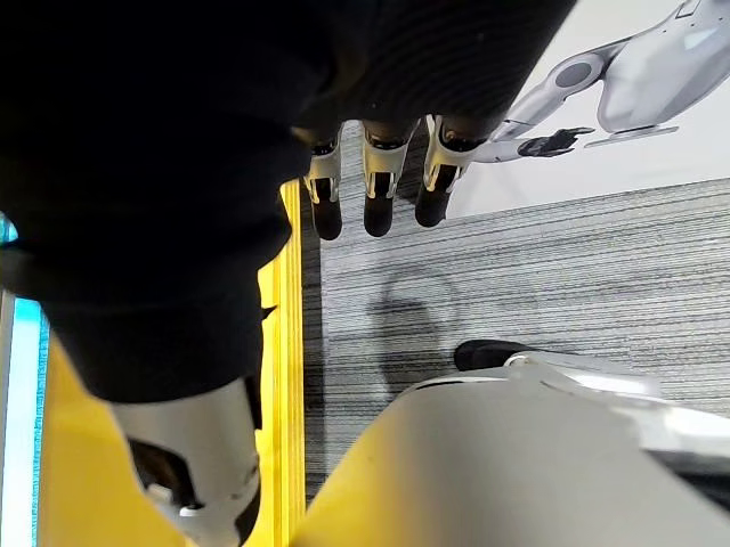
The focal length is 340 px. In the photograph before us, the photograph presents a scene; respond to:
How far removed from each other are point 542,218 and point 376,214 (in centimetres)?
46.9

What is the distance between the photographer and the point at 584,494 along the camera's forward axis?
115 millimetres

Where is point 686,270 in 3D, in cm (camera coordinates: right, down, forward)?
(45.5, -2.6, 46.2)

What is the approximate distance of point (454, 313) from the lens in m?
0.566

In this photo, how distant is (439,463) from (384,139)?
11.4 cm

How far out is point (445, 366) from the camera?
0.564m

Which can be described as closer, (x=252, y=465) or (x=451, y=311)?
(x=252, y=465)

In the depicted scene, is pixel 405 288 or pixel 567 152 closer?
pixel 567 152

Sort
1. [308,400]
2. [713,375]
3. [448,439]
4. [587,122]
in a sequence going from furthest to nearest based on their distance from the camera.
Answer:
1. [308,400]
2. [713,375]
3. [587,122]
4. [448,439]

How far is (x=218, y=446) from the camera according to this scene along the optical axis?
7.2cm

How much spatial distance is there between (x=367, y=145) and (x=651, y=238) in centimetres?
54.6

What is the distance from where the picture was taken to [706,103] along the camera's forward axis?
310 mm

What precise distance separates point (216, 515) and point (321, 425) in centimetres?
58.8

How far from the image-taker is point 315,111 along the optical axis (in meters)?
0.069

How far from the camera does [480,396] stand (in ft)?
0.527

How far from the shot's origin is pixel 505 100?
2.98 inches

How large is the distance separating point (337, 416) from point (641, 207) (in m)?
0.581

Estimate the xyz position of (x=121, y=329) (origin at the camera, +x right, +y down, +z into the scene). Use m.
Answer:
(-0.037, 0.006, 0.055)

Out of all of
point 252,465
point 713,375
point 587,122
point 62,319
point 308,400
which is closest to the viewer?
point 62,319

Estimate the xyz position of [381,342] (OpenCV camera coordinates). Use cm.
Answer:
(4.9, 9.5, 60.7)

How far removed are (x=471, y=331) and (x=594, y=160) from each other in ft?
0.930

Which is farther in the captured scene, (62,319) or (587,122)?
(587,122)

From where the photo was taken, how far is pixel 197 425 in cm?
6.7
